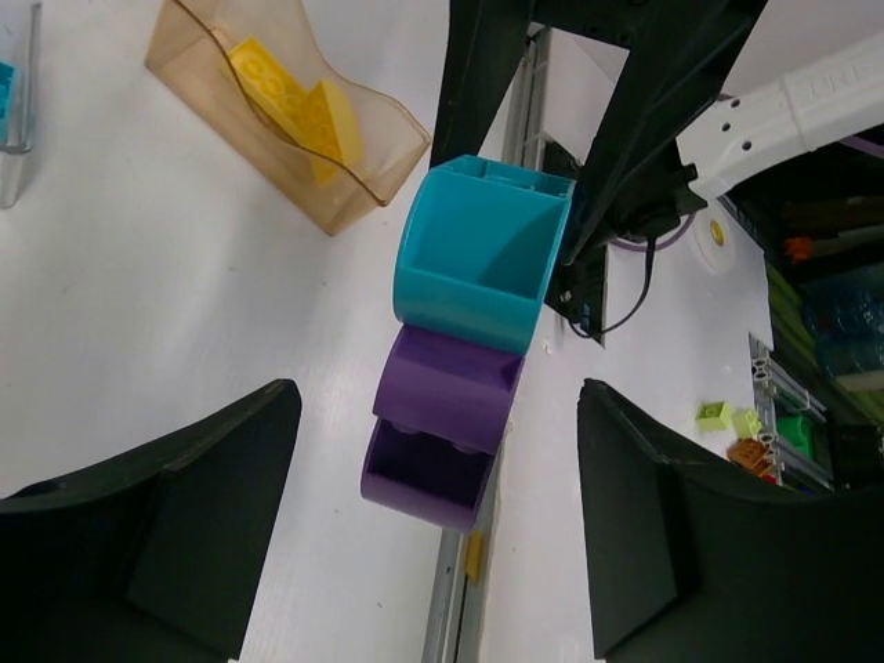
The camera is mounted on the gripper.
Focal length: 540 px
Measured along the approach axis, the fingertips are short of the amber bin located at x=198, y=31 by two hundred twenty-three millimetres.
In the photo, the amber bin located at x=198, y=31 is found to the left of the gripper.
